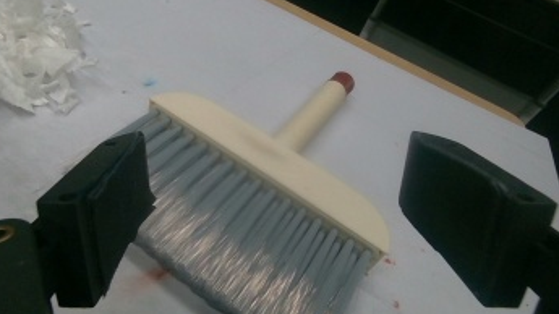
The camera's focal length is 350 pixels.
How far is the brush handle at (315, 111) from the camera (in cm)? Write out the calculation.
Actual span ≈ 2.2 cm
Edge pixels: (306, 102), (326, 121)
Apparent span = √((326 − 306)² + (121 − 102)²) = 28 px
Distance from the camera = focal length × actual span ÷ apparent span = 350 × 2.2 ÷ 28 = 27.5 cm
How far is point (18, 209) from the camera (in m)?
0.164
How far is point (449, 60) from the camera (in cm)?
150.7
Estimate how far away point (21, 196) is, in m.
0.169
